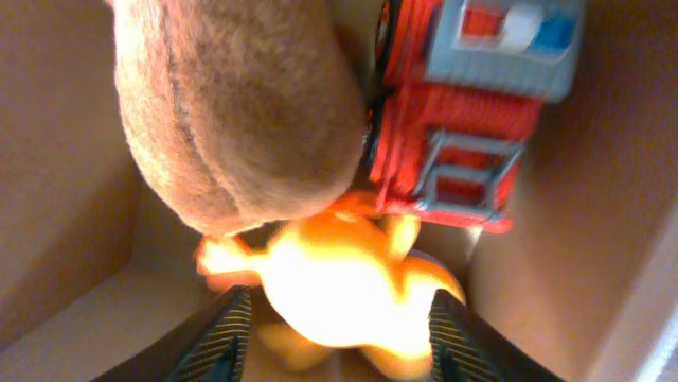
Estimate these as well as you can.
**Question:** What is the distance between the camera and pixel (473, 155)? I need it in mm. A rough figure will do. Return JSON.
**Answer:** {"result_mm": 111}

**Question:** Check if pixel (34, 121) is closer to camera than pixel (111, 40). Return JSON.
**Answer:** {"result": true}

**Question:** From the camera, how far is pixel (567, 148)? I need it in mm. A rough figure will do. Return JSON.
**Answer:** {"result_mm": 120}

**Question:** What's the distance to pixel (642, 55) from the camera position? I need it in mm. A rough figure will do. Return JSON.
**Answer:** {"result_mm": 95}

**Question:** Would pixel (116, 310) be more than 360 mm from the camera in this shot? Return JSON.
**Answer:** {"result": false}

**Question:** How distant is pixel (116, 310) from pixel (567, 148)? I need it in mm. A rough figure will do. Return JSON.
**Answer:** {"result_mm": 203}

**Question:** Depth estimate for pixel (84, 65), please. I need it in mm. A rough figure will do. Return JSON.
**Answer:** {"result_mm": 124}

